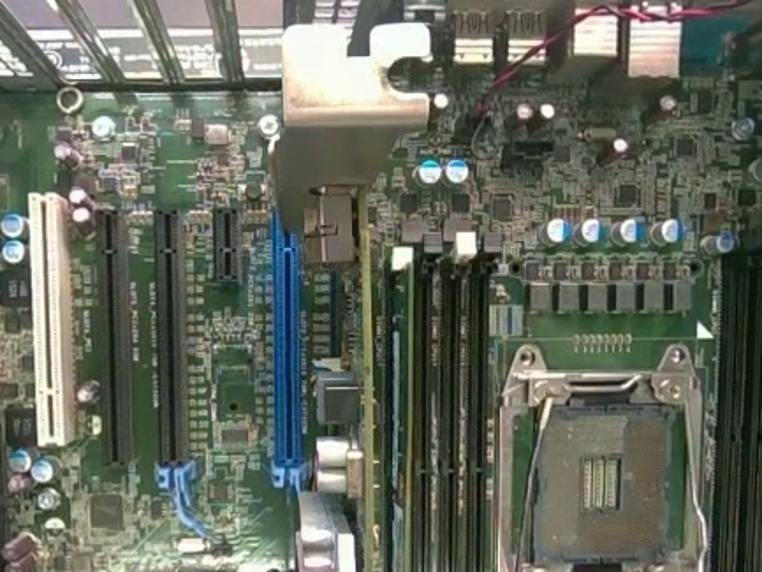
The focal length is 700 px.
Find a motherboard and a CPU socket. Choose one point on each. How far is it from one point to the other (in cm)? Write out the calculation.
Motherboard: at (560, 240), depth ≈ 24.1 cm
CPU socket: at (599, 528), depth ≈ 25.6 cm
Difference across the image ≈ 10.6 cm
Depth difference = 25.6 - 24.1 = 1.5 cm
Distance = √(difference across the image² + depth difference²) = √(10.6² + 1.5²) = 10.7 cm
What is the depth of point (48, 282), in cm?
23.6
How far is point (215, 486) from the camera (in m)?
0.252
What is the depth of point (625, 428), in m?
0.253
